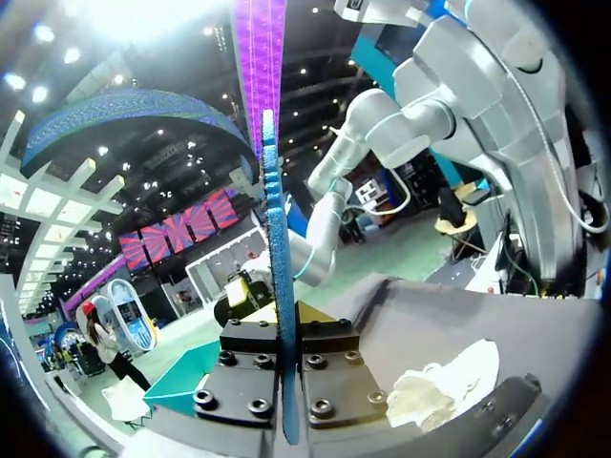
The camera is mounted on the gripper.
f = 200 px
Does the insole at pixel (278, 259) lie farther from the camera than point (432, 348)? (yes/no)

No

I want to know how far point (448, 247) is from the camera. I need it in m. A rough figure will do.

2.05

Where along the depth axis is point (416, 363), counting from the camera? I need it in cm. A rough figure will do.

29

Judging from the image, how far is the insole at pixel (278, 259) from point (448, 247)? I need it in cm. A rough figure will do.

275

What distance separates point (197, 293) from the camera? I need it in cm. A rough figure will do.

620

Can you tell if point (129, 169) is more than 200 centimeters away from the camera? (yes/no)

Yes

